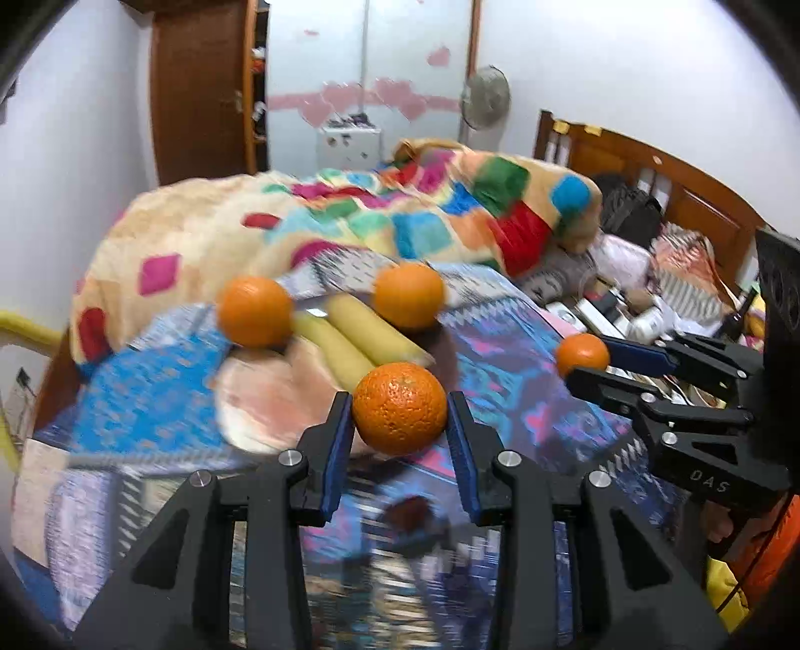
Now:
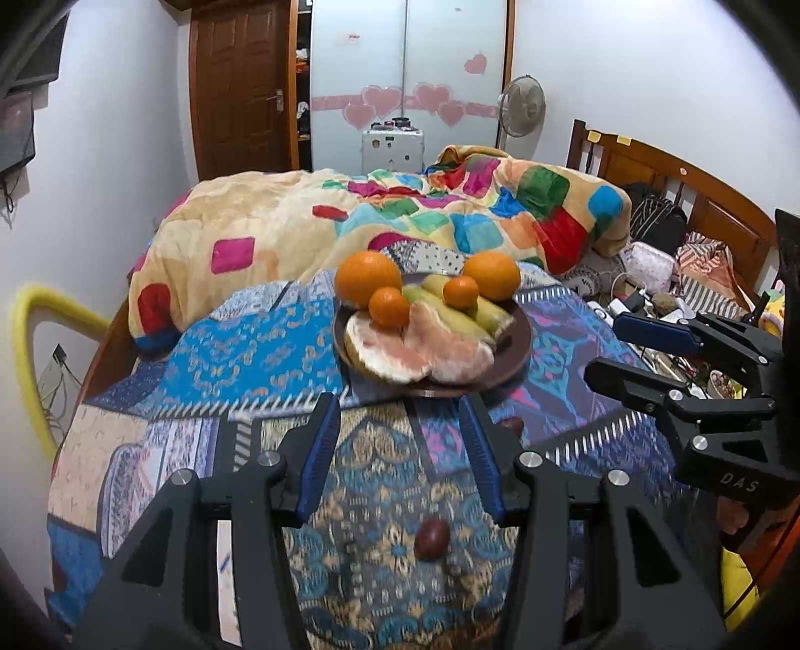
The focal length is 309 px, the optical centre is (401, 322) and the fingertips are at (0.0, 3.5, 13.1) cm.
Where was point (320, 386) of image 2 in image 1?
[204, 442]
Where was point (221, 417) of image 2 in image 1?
[115, 471]
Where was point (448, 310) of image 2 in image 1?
[341, 346]
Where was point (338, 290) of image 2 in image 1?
[219, 326]
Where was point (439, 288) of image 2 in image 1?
[341, 314]
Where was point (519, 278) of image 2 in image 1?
[446, 295]
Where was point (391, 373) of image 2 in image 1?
[249, 439]
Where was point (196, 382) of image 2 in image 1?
[99, 429]
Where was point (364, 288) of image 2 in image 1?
[243, 324]
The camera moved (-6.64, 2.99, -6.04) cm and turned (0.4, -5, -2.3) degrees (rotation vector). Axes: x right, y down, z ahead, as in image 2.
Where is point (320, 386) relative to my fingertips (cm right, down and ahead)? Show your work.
Match in image 1: (204, 442)
Lens distortion: too large to triangulate
Estimated depth ≈ 25.4 cm
Right of the camera ≈ -6.9 cm
Down from the camera ≈ 5.5 cm
Offset = (right, down, depth) - fingertips = (-6.9, 5.5, 25.4) - (0.0, 3.5, 13.1) = (-6.9, 2.0, 12.3) cm
Between the fingers? no
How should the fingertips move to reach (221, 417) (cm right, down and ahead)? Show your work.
Match in image 1: (115, 471)
Lens distortion: too large to triangulate
Estimated depth ≈ 22.0 cm
Right of the camera ≈ -15.3 cm
Down from the camera ≈ 8.1 cm
Offset = (right, down, depth) - fingertips = (-15.3, 8.1, 22.0) - (0.0, 3.5, 13.1) = (-15.3, 4.6, 8.9) cm
Between the fingers? no
